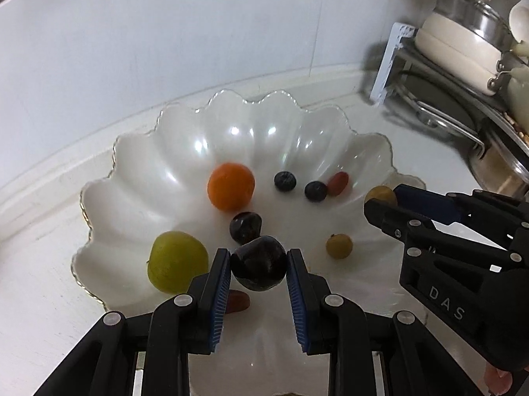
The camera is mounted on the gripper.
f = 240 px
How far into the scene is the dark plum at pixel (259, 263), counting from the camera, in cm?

Approximately 11.2 cm.

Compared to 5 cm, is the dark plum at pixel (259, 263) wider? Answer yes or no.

No

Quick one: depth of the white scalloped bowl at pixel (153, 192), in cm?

The camera is 21.6 cm from the white scalloped bowl at pixel (153, 192).

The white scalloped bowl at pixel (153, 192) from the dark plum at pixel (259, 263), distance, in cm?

14.9 cm or so.

